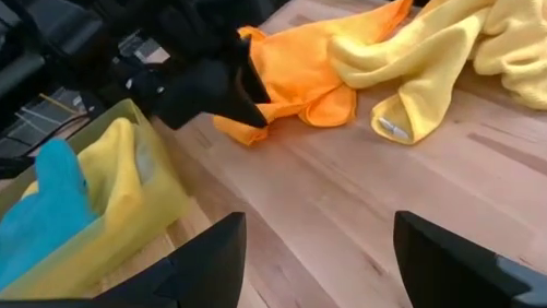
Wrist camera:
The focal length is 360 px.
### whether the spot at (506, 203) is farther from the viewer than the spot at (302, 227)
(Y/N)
N.

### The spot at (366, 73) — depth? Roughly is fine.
0.37 meters.

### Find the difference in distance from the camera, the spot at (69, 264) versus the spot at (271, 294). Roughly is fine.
0.06 meters.

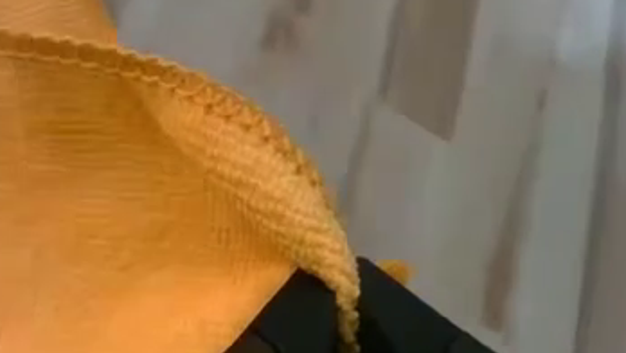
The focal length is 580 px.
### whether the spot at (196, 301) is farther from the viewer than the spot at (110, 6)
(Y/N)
N.

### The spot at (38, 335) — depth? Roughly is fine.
0.14 meters.

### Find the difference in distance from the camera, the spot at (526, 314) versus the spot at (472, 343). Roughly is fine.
0.17 meters.

